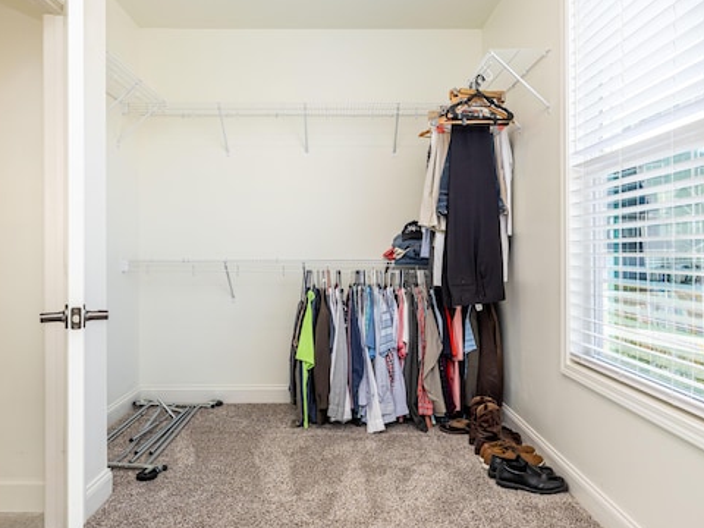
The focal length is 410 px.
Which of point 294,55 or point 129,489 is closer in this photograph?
point 129,489

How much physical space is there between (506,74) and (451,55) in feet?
2.26

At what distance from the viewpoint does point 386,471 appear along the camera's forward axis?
2062 mm

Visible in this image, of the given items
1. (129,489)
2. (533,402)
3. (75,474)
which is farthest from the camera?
(533,402)

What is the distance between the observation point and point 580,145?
1873 millimetres

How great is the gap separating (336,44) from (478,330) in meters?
2.27

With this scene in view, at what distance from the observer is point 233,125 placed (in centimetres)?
300

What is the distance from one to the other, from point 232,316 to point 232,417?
28.1 inches

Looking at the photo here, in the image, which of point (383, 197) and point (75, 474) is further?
point (383, 197)

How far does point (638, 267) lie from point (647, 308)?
154mm

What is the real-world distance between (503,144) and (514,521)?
1894mm

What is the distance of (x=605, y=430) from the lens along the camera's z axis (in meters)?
1.65

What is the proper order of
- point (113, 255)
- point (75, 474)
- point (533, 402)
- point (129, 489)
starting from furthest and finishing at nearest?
point (113, 255) → point (533, 402) → point (129, 489) → point (75, 474)

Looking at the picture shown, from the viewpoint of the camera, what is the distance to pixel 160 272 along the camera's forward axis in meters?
3.02

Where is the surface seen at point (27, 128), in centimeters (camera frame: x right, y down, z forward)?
(-136, -57, 167)

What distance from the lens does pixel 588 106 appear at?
178cm

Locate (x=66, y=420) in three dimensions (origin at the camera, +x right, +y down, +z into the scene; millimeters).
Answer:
(-810, 443, 1148)

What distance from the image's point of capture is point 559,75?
6.43ft

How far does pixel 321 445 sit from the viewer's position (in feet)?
7.69

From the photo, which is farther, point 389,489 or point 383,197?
point 383,197

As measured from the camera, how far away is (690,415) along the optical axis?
1.28 m

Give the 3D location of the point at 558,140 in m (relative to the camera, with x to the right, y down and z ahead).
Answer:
(1.00, -0.60, 1.99)

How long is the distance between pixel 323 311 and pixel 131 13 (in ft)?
8.02
